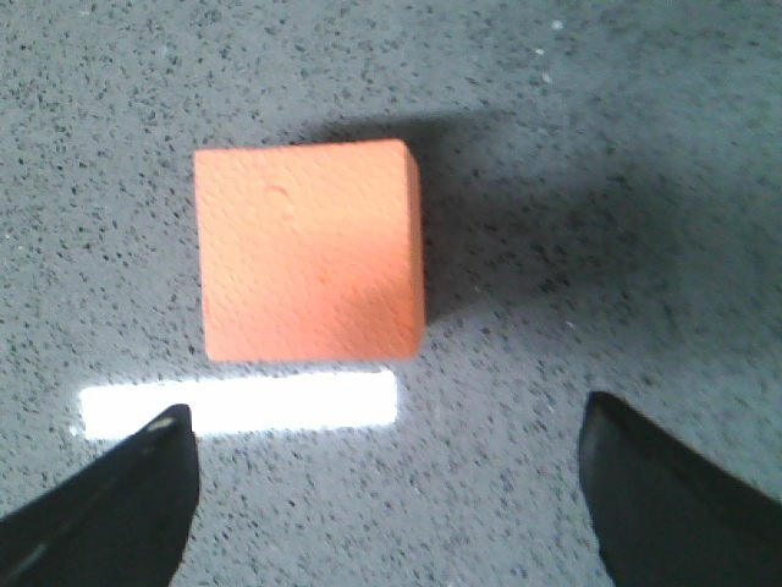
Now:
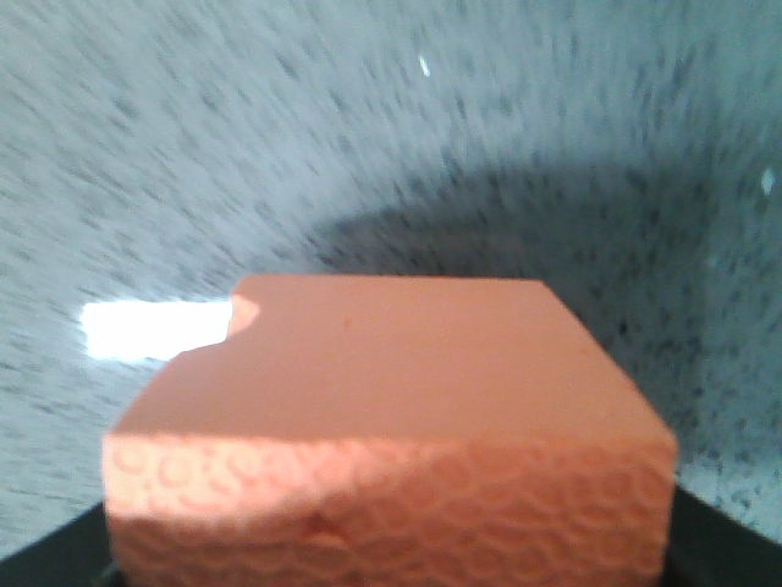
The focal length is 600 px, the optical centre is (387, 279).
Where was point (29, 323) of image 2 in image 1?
[98, 199]
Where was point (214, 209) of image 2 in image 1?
[217, 115]
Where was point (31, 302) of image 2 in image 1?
[100, 184]
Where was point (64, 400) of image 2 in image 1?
[119, 250]
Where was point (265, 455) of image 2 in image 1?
moved
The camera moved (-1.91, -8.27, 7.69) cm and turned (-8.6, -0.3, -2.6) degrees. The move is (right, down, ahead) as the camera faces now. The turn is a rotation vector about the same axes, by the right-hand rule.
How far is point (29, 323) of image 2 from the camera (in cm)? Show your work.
Match in image 1: (98, 199)
Lens distortion: small
With the camera's turn undone = (98, 199) rotated by (8.6, 0.3, 2.6) degrees = (98, 92)
Disparity in y = 92 − 323 = -231 px
Pixels from centre = 92 − 279 = -187 px
Depth = (focal length × move down − pixels from centre × move ahead) ÷ disparity = (600 × (-8.27) − (-187) × 7.69) ÷ (-231) = (-4962 − (-1438.03)) ÷ (-231) = -3523.97 ÷ (-231) = 15.3 cm
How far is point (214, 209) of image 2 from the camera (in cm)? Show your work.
Match in image 1: (217, 115)
Lens distortion: small
With the camera's turn undone = (217, 115) rotated by (8.6, 0.3, 2.6) degrees = (221, 6)
Disparity in y = 6 − 209 = -203 px
Pixels from centre = 6 − 279 = -273 px
Depth = (focal length × move down − pixels from centre × move ahead) ÷ disparity = (600 × (-8.27) − (-273) × 7.69) ÷ (-203) = (-4962 − (-2099.37)) ÷ (-203) = -2862.63 ÷ (-203) = 14.1 cm
